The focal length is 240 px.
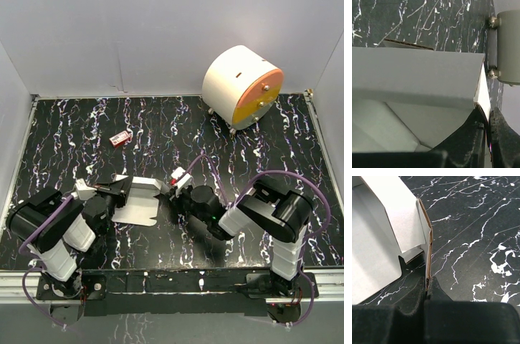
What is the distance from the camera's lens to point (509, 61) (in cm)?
52.8

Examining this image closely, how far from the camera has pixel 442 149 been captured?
8.3 cm

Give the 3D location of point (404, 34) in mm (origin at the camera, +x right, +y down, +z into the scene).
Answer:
(-26, -43, 215)

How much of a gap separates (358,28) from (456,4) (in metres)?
0.207

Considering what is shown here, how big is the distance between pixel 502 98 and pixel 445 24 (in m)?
0.656

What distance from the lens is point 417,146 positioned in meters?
0.228

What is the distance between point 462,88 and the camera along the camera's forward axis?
105 millimetres

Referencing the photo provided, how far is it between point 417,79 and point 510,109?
2.677 ft

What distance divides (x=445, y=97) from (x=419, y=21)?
0.151 metres

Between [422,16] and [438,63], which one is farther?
[422,16]

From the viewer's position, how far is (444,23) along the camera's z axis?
11.85 inches

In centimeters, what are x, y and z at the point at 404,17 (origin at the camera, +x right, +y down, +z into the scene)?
(-2.6, -5.8, 21.5)

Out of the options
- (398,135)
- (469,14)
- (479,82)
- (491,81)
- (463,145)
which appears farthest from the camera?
(491,81)

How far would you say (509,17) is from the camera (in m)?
0.515

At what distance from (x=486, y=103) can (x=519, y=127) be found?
0.765 meters

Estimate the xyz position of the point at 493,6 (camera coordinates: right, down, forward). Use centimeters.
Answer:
(15.3, -21.0, 62.1)

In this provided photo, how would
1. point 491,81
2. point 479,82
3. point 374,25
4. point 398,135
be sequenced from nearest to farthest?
point 479,82
point 374,25
point 398,135
point 491,81

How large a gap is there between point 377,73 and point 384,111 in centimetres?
6.6

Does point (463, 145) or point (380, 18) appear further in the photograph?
point (380, 18)

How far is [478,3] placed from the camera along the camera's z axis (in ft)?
1.529

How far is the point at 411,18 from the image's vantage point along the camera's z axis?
226mm

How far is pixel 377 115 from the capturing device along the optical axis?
6.89 inches

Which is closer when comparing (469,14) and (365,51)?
(365,51)
